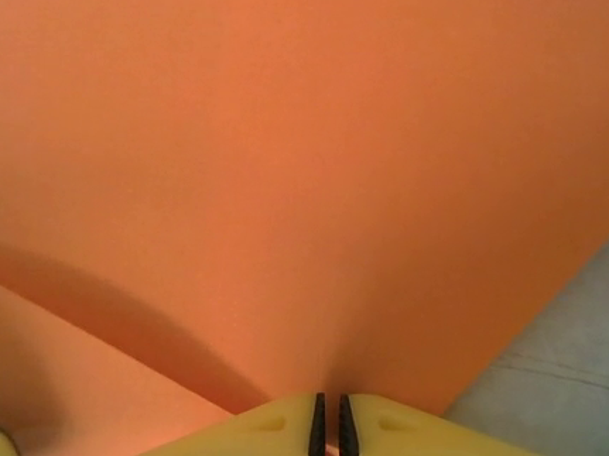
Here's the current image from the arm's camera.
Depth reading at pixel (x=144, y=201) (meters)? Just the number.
0.092
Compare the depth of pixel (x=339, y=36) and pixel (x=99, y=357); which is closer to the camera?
pixel (x=339, y=36)
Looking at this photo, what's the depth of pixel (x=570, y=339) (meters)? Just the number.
0.072
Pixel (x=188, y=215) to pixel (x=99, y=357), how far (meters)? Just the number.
0.030
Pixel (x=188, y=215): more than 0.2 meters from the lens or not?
No
